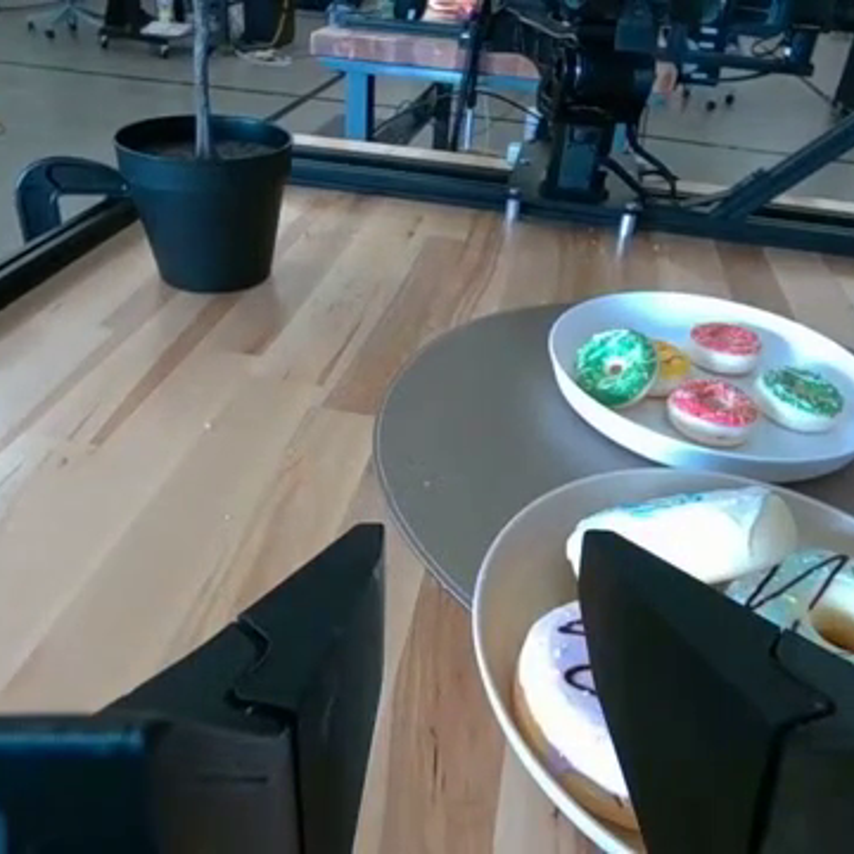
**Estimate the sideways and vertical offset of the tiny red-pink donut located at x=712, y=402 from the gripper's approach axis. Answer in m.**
right by 0.145 m, then down by 0.073 m

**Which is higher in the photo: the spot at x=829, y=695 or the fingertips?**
the fingertips

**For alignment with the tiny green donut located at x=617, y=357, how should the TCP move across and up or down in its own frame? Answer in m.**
right by 0.096 m, then down by 0.054 m

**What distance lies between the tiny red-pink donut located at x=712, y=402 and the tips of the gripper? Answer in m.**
approximately 0.349 m

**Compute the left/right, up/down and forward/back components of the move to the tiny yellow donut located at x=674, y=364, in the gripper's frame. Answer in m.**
right by 0.136 m, then down by 0.063 m, then forward by 0.356 m

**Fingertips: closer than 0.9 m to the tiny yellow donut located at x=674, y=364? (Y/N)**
Y

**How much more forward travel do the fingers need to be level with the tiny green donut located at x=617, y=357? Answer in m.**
approximately 0.335 m

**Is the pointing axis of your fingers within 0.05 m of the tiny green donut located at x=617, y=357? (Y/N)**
N

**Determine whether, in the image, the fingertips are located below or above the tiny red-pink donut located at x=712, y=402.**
below

